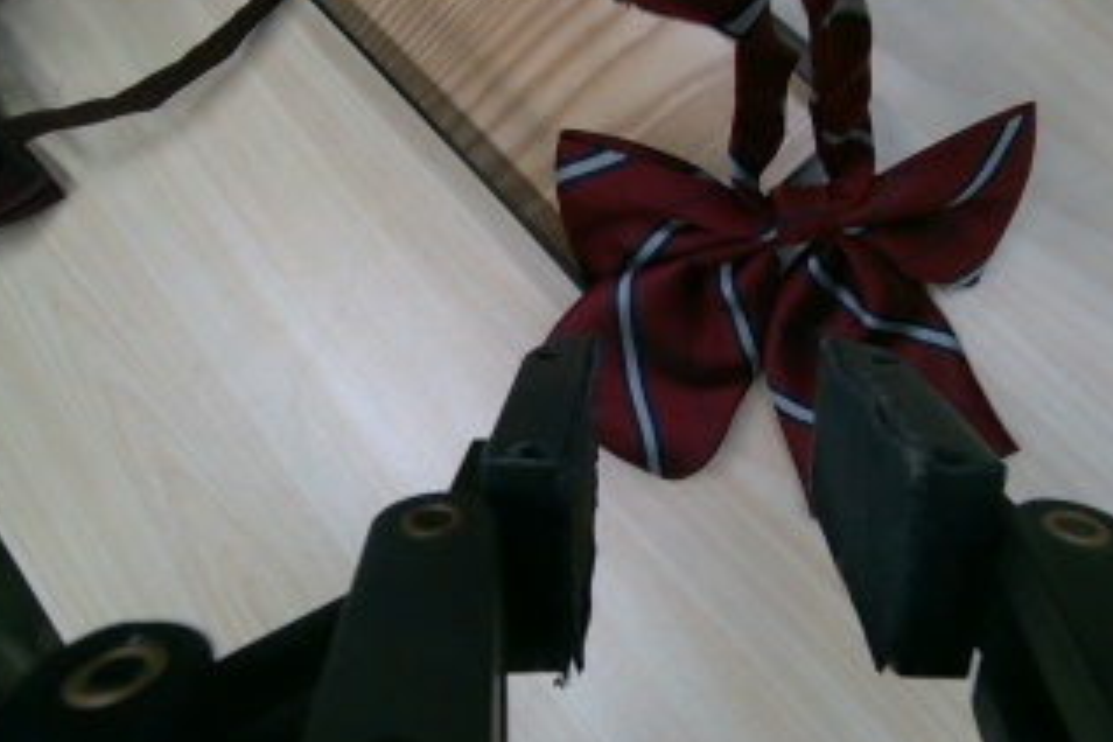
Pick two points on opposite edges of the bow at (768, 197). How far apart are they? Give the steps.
Real size: about 12.6 cm
Endpoints: (557, 193), (1015, 203)
Size in pixels = sqrt((1015 - 557)^2 + (203 - 193)^2) = 458 px
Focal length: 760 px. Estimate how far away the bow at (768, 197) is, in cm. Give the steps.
Depth = focal length * real size / size in pixels = 760 * 12.6 / 458 = 20.9 cm
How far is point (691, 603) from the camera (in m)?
0.240
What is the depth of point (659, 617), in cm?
24.1
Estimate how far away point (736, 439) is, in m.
0.243
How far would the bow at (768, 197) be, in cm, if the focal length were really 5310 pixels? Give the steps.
Depth = focal length * real size / size in pixels = 5310 * 12.6 / 458 = 146.1 cm
